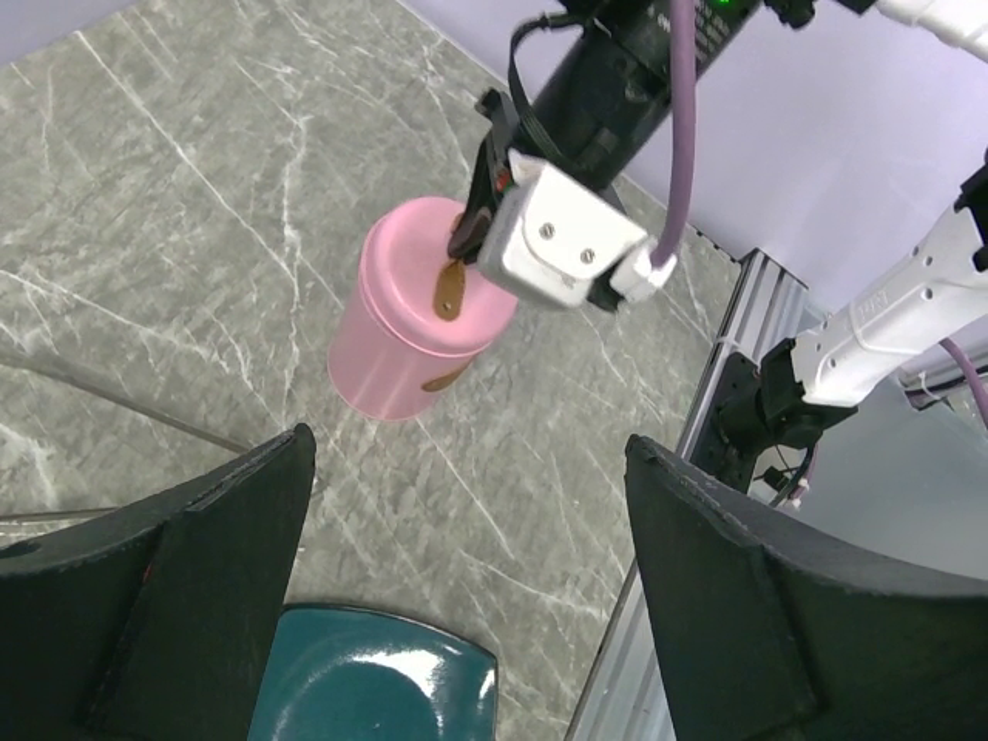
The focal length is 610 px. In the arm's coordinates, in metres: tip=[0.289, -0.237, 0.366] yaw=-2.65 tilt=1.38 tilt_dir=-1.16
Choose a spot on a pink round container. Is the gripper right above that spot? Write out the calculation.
Pink round container: at (395, 354)
Going straight down, the gripper lands at: (311, 599)
Offset right in the picture ≈ 0.023 m
Offset up in the picture ≈ 0.147 m
Picture right, in the arm's axes = (cos(yaw), sin(yaw)) = (cos(-2.65), sin(-2.65)) = (-0.882, -0.472)
Picture up, in the arm's axes = (-sin(yaw), cos(yaw)) = (0.472, -0.882)
Move = offset right × picture right + offset up × picture up = 0.023 × (-0.882, -0.472) + 0.147 × (0.472, -0.882) = (0.049, -0.141) m
New position = tip + move = (0.289, -0.237) + (0.049, -0.141) = (0.338, -0.378) m
Distance to move = √(0.049² + (-0.141)²) = 0.149 m
Lined up (within 0.02 m)? 0.149 ≥ 0.02, so no
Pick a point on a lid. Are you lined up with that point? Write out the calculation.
Lid: at (403, 258)
Going straight down, the gripper lands at: (311, 599)
Offset right in the picture ≈ 0.012 m
Offset up in the picture ≈ 0.186 m
Picture right, in the arm's axes = (cos(yaw), sin(yaw)) = (cos(-2.65), sin(-2.65)) = (-0.882, -0.472)
Picture up, in the arm's axes = (-sin(yaw), cos(yaw)) = (0.472, -0.882)
Move = offset right × picture right + offset up × picture up = 0.012 × (-0.882, -0.472) + 0.186 × (0.472, -0.882) = (0.077, -0.170) m
New position = tip + move = (0.289, -0.237) + (0.077, -0.170) = (0.366, -0.407) m
Distance to move = √(0.077² + (-0.170)²) = 0.187 m
Lined up (within 0.02 m)? 0.187 ≥ 0.02, so no
